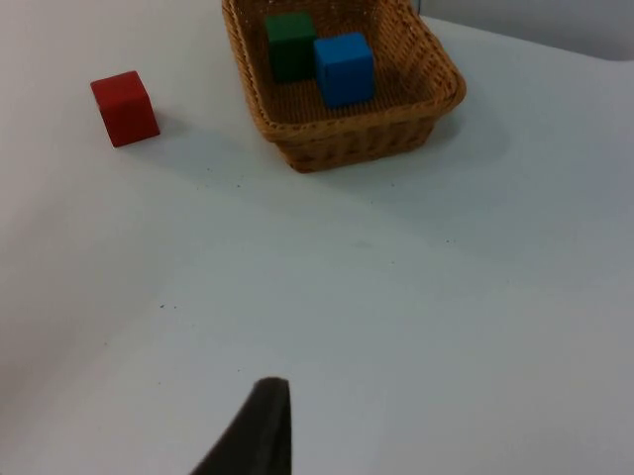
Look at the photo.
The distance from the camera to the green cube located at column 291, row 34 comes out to 628 millimeters.
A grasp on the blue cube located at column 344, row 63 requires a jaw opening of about 59 millimeters.
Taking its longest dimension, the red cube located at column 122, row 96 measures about 65 millimeters.
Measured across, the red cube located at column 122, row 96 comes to 46 millimeters.
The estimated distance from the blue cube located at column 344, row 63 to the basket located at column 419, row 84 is 81 millimeters.
